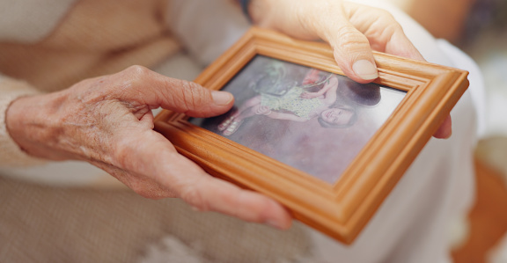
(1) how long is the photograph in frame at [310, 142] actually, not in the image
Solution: 17.7 centimeters
